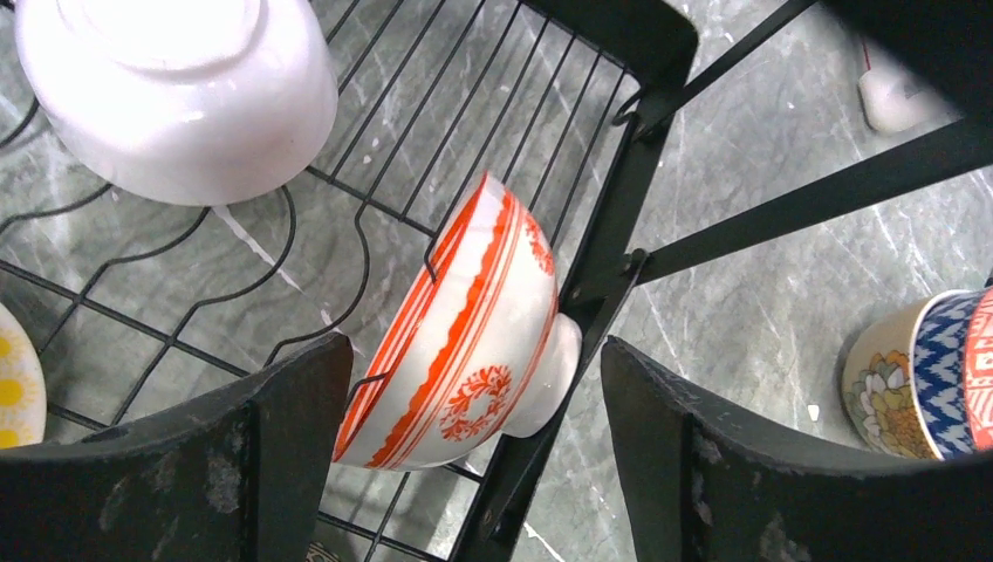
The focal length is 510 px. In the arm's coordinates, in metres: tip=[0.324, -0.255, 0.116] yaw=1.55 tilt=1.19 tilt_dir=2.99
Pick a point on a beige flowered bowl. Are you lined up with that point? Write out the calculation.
Beige flowered bowl: pixel (877, 377)
Spot straight below the gripper: (474, 343)
Error right in the picture ≈ 0.249 m
Error up in the picture ≈ 0.004 m
Picture right, in the arm's axes = (cos(yaw), sin(yaw)) = (cos(1.55), sin(1.55)) = (0.021, 1.000)
Picture up, in the arm's axes = (-sin(yaw), cos(yaw)) = (-1.000, 0.021)
Move = error right × picture right + error up × picture up = 0.249 × (0.021, 1.000) + 0.004 × (-1.000, 0.021) = (0.001, 0.249) m
Goal = tip + move = (0.324, -0.255) + (0.001, 0.249) = (0.325, -0.006) m
Distance to move = √(0.001² + 0.249²) = 0.249 m
Lined up (within 0.02 m)? 0.249 ≥ 0.02, so no
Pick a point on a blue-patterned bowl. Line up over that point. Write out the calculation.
Blue-patterned bowl: pixel (939, 342)
Spot straight below the gripper: (474, 343)
Error right in the picture ≈ 0.253 m
Error up in the picture ≈ 0.019 m
Picture right, in the arm's axes = (cos(yaw), sin(yaw)) = (cos(1.55), sin(1.55)) = (0.021, 1.000)
Picture up, in the arm's axes = (-sin(yaw), cos(yaw)) = (-1.000, 0.021)
Move = error right × picture right + error up × picture up = 0.253 × (0.021, 1.000) + 0.019 × (-1.000, 0.021) = (-0.014, 0.253) m
Goal = tip + move = (0.324, -0.255) + (-0.014, 0.253) = (0.310, -0.002) m
Distance to move = √((-0.014)² + 0.253²) = 0.253 m
Lined up before the move (within 0.02 m)? 0.253 ≥ 0.02, so no
